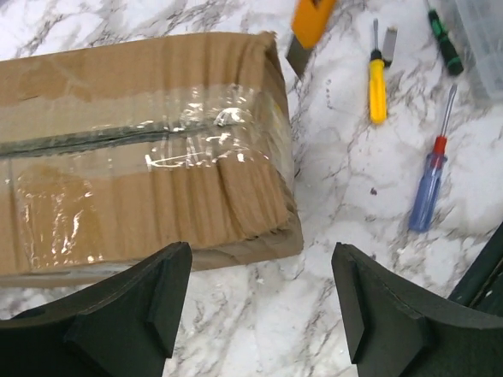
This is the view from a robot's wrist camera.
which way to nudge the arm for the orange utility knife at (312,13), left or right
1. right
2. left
1

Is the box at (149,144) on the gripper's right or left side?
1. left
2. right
1

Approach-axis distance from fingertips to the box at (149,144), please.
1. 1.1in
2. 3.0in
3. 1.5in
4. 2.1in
2

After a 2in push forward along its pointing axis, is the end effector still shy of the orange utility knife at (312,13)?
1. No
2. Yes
2

